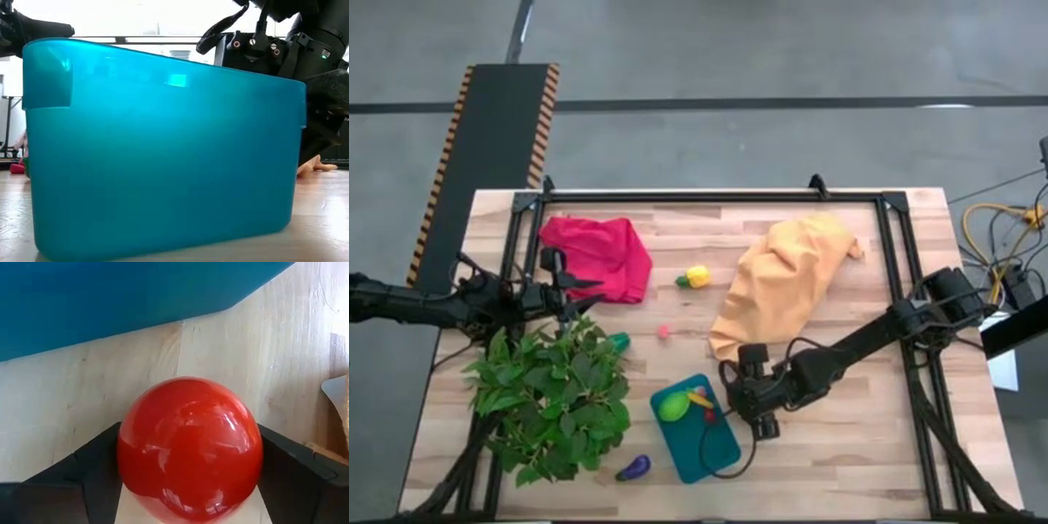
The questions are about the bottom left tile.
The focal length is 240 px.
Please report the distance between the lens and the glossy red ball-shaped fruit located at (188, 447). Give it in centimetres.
about 7.4 centimetres
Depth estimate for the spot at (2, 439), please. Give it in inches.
about 4.0 inches
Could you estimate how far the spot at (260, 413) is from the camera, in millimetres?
about 125 millimetres
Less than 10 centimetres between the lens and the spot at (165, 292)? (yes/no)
yes
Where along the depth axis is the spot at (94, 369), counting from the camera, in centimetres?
about 11.2 centimetres
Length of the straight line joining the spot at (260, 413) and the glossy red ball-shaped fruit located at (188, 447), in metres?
about 0.065 metres
